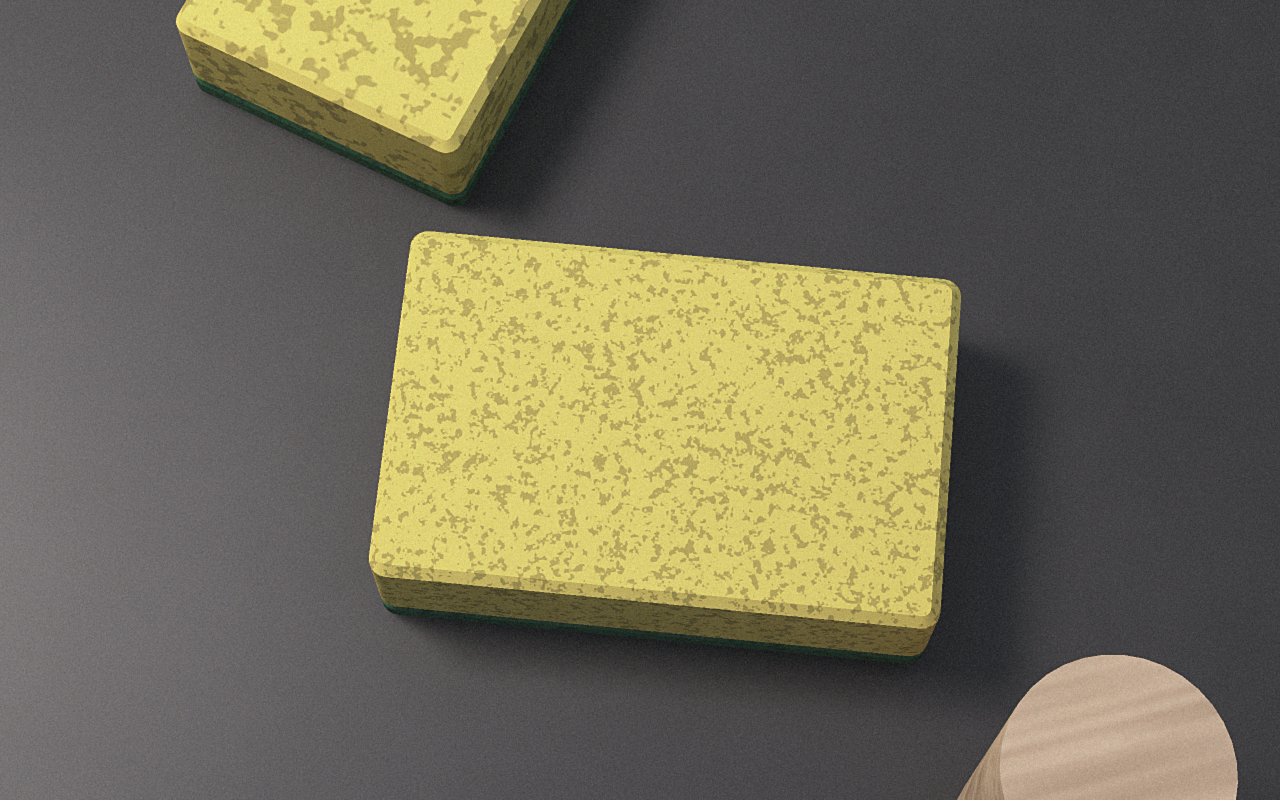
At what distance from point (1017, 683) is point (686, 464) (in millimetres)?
84

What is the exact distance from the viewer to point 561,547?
53.4cm

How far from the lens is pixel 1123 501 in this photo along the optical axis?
0.573 meters

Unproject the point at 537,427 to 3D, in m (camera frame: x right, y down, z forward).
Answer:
(-0.020, 0.005, 0.542)

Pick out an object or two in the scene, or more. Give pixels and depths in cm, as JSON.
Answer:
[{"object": "sponge", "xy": [668, 447], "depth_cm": 54.1}]

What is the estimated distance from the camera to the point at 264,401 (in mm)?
579

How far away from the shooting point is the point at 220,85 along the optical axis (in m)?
0.591

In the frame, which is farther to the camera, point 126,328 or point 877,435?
point 126,328

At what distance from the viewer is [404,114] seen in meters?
0.565

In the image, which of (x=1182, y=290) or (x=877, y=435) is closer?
(x=877, y=435)

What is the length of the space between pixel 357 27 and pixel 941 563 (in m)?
0.164

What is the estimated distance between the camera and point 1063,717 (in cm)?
47.7

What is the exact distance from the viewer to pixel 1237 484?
1.884 ft

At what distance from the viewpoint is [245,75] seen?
0.578 metres

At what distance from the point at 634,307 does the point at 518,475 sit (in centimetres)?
4.2

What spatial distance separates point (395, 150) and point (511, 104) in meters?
0.030

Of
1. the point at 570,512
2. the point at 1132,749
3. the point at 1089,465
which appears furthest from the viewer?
the point at 1089,465

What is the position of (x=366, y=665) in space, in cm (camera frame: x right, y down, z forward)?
(-5.6, 5.4, 56.1)
